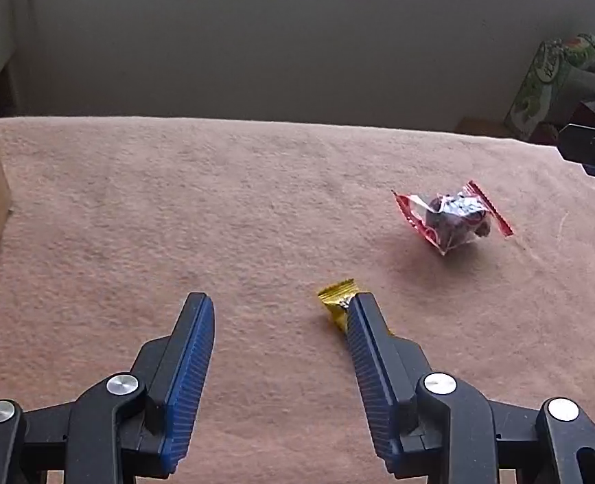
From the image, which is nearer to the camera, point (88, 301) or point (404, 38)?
point (88, 301)

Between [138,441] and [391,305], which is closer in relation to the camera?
[138,441]

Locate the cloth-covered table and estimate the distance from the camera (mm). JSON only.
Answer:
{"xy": [187, 186], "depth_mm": 270}

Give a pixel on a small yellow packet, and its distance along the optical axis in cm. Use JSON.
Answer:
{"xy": [335, 304], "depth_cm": 22.4}

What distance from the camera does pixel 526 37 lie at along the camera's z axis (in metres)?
0.777

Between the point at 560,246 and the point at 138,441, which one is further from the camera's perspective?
the point at 560,246

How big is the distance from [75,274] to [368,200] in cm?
19.9

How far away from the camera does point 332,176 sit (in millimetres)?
305

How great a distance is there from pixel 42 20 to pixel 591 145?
2.552 ft

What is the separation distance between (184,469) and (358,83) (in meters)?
0.777

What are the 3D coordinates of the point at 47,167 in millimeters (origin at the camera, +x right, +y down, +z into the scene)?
(-174, -48, 255)

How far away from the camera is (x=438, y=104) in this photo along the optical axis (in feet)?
2.895

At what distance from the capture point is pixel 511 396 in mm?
212

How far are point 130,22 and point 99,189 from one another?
0.510m

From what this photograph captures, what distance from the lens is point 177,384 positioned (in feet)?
0.277

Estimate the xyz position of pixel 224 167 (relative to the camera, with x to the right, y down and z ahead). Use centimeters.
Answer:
(-5.1, -5.1, 28.8)

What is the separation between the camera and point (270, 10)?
642 mm

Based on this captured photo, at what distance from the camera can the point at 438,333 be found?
0.235 m

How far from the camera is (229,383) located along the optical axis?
0.193 meters
